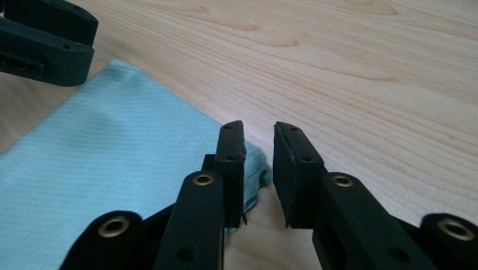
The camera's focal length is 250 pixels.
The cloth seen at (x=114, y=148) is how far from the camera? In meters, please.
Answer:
Approximately 0.136 m
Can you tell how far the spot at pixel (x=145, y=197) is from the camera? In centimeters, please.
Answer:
Approximately 12.0 cm
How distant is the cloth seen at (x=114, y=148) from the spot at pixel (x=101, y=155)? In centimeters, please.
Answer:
Approximately 0.8 cm
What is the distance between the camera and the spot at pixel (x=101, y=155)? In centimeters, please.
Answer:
Approximately 13.4 cm
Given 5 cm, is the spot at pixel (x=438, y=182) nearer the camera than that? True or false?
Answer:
False
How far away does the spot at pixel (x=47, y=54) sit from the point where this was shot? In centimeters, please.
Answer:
Approximately 11.0 cm
